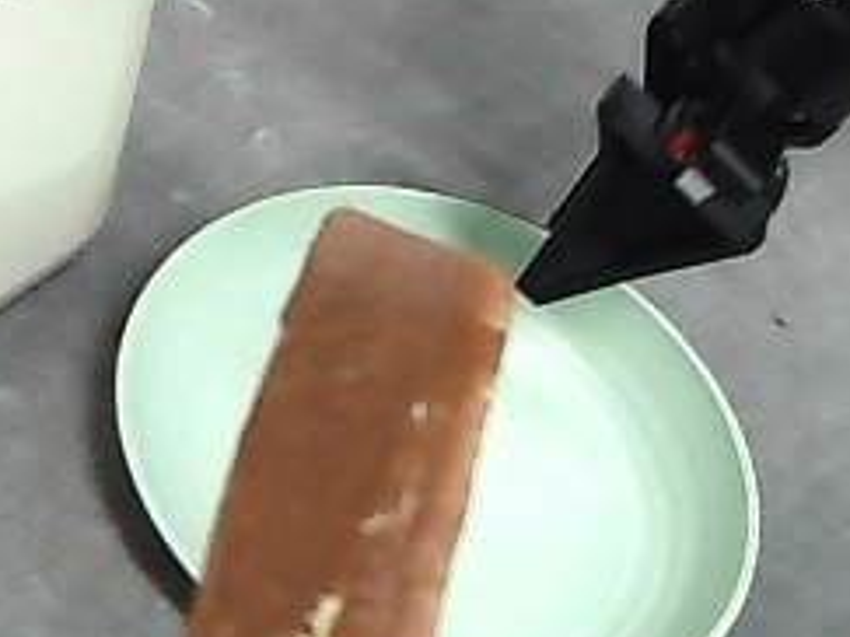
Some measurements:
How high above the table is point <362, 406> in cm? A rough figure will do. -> Point <362, 406> is 30 cm above the table.
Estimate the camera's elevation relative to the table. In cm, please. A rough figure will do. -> The lens's height over the table is 38 cm.
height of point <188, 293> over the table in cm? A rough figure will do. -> Point <188, 293> is 2 cm above the table.
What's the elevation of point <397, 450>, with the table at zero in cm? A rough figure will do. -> Measured up from the table, point <397, 450> is at 31 cm.
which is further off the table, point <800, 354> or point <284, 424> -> The one that's higher is point <284, 424>.
